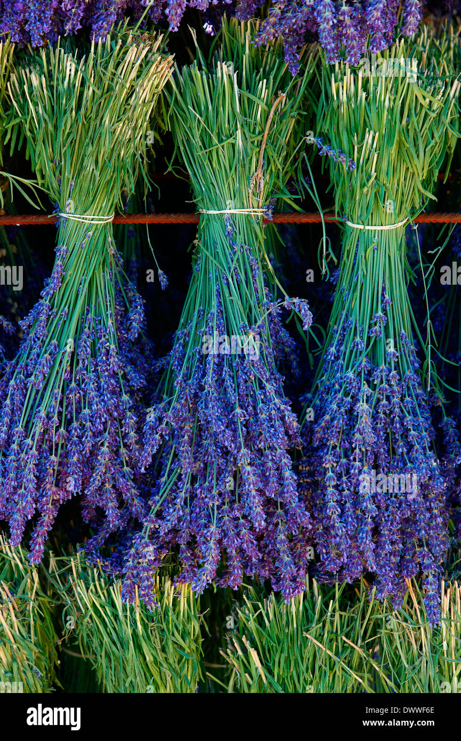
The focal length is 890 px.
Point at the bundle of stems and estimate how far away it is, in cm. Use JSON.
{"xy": [231, 336], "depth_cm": 64.0}
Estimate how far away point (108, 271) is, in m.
0.666
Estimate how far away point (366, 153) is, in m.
0.629
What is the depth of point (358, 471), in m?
0.625
